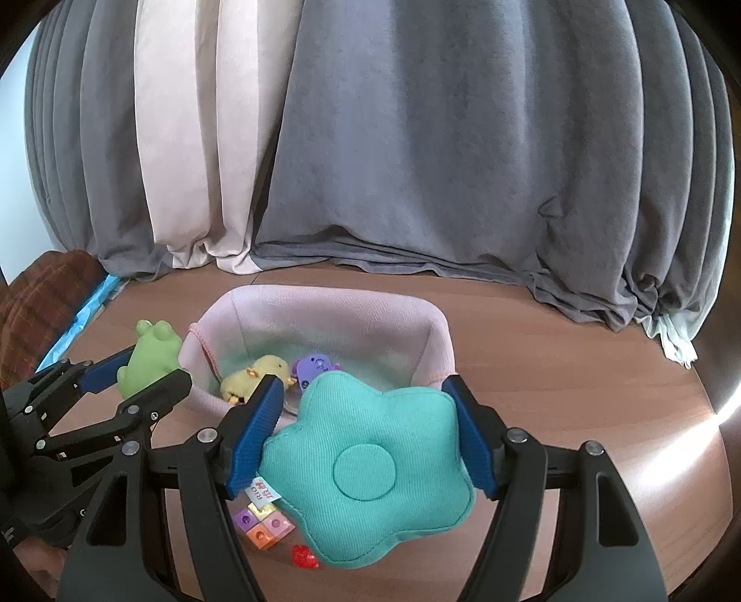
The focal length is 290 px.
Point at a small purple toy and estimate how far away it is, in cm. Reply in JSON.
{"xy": [307, 368], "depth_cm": 28.1}
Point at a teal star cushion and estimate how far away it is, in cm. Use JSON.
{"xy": [369, 473], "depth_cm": 8.4}
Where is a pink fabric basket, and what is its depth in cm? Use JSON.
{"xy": [392, 341], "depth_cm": 26.4}
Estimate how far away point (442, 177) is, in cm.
40.7
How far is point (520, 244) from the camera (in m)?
0.431
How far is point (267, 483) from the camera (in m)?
0.078
